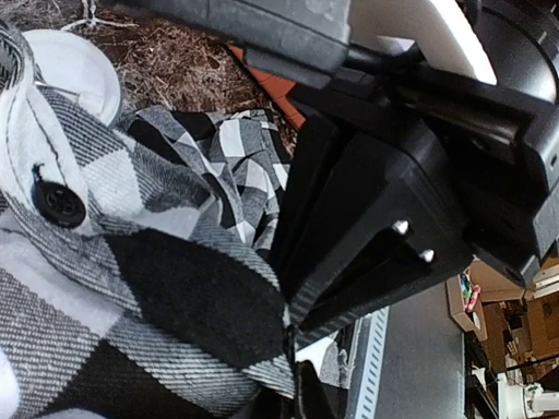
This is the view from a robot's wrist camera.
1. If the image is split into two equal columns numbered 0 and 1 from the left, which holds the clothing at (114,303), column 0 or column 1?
column 0
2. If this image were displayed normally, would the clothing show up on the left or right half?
left
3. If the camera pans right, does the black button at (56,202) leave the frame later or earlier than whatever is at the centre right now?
earlier
